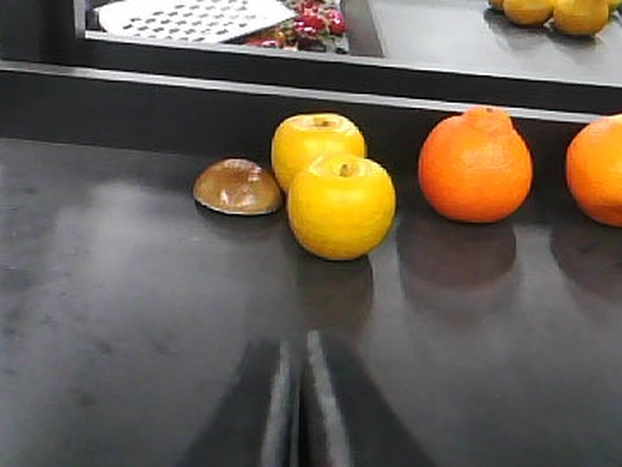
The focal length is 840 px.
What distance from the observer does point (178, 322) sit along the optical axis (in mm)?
571

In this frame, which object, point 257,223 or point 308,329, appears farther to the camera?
point 257,223

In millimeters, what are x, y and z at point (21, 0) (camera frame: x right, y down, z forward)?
(-270, -217, 772)

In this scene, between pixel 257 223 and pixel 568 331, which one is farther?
pixel 257 223

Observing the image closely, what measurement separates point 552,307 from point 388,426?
1.869 ft

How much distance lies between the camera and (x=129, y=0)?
115.8 centimetres

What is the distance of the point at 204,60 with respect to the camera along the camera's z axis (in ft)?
2.90

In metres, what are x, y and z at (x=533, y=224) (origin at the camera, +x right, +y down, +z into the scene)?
(0.197, -0.008, 0.747)

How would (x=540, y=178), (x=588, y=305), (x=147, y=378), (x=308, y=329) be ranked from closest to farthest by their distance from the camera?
1. (x=147, y=378)
2. (x=308, y=329)
3. (x=588, y=305)
4. (x=540, y=178)

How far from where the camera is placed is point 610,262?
69.8cm

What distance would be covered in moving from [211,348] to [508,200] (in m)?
0.30

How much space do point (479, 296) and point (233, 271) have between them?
186 millimetres

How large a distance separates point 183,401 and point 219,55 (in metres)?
0.47

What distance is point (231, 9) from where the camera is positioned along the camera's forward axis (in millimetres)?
1110

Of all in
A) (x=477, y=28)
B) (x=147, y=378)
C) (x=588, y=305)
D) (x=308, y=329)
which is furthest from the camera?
(x=477, y=28)

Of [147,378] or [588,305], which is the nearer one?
[147,378]

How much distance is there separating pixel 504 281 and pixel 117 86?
392 mm

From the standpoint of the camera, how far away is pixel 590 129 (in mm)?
741

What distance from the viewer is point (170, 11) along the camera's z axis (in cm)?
112.1

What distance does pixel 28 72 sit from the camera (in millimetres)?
769

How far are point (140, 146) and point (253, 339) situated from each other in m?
0.32

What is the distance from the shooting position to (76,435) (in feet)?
1.54

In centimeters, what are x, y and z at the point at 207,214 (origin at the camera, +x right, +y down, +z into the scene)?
(-8.7, -1.5, 70.7)
